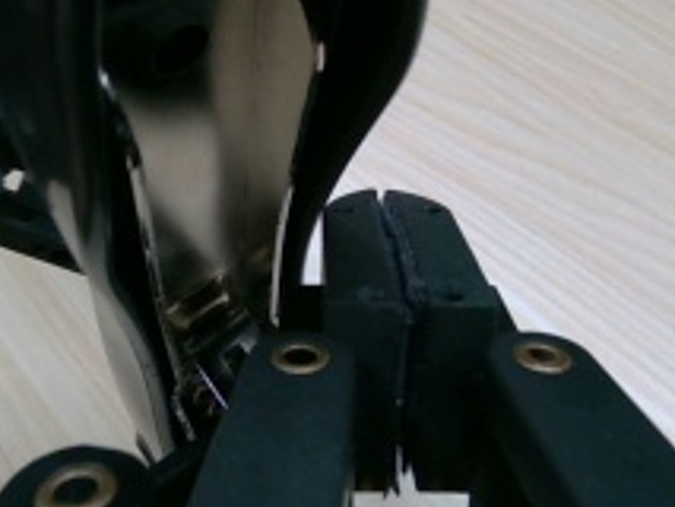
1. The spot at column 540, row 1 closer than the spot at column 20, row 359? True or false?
false
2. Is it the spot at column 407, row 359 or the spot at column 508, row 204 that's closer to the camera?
the spot at column 407, row 359
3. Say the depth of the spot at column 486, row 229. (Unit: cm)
33.0 centimetres
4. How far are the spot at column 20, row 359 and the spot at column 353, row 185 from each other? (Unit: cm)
17.0 centimetres
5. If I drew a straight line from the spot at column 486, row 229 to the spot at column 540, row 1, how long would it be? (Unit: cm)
18.6 centimetres
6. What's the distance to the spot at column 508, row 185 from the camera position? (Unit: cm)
34.6 centimetres
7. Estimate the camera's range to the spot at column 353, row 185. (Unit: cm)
34.4 centimetres
